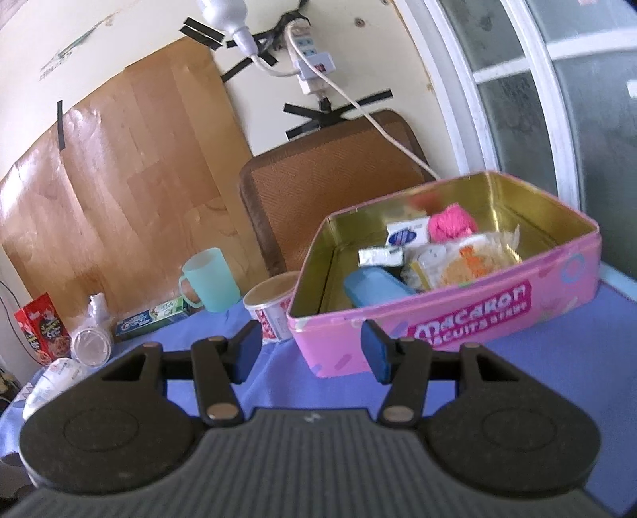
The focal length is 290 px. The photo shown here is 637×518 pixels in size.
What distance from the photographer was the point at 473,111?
19.21 inches

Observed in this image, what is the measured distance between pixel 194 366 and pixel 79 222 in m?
0.685

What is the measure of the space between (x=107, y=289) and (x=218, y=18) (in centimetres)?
62.3

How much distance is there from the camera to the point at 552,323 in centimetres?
18.8

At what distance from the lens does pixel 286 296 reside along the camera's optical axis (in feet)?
1.070

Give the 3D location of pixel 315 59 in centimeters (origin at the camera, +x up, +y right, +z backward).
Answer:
(34.1, 0.9, -43.4)

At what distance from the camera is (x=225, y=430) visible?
0.050m

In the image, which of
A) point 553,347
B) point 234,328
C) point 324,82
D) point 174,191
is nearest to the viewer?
point 553,347

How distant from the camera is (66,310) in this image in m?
0.590

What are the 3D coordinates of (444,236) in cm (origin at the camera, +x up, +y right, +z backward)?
(2.5, 17.7, -36.3)

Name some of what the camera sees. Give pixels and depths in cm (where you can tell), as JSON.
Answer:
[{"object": "white tissue pack", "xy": [54, 380]}, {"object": "blue case", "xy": [374, 285], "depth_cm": 30.5}, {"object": "round can", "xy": [271, 307], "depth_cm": 32.6}, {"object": "pink yarn ball", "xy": [452, 221], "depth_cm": 35.4}, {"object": "pink macaron biscuit tin", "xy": [458, 314], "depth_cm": 20.4}]

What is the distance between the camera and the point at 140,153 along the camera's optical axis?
1.660 feet

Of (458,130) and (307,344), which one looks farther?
(458,130)

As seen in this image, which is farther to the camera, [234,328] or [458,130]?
[458,130]

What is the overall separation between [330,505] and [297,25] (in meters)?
0.575

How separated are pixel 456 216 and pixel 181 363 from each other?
1.198ft

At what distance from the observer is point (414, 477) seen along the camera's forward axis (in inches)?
1.48

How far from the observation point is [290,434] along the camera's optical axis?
5.0cm
